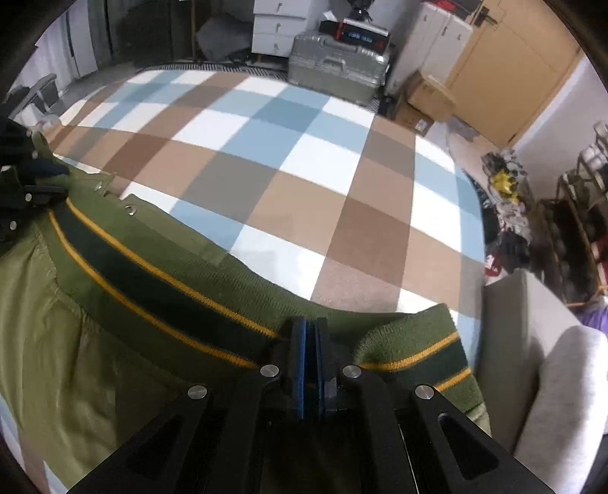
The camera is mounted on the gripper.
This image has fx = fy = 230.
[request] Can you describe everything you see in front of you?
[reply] My dark gripper is over a green garment with ribbed, striped trim, which lies on a checked surface of blue, brown and white. Behind it are a silver case, a white set of drawers, cardboard boxes and a wooden door. On the right there is a pale padded piece of furniture and a rack with various items.
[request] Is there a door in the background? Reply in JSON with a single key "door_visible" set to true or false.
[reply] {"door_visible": true}
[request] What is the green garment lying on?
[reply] It is lying on a surface covered with blue, brown and white checked fabric.
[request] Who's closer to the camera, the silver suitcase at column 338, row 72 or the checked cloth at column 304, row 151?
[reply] checked cloth
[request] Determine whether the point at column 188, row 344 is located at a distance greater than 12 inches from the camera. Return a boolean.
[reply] false
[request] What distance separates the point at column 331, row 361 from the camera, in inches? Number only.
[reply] 3.6
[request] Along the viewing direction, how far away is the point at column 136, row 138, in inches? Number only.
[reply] 7.3
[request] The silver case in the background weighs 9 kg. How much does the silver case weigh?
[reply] The silver case weighs 9 kg.
